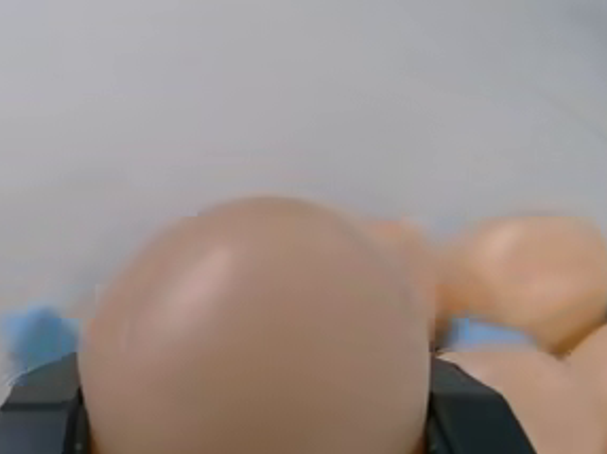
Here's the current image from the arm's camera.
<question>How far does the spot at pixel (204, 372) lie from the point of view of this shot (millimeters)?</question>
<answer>67</answer>
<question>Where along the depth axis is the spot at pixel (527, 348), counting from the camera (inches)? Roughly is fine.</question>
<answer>8</answer>
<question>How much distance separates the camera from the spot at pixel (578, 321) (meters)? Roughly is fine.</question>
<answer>0.23</answer>
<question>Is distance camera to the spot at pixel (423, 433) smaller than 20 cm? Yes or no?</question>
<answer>yes</answer>
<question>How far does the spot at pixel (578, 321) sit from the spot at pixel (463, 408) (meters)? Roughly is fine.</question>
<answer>0.16</answer>
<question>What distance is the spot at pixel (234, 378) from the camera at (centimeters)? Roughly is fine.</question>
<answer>7</answer>
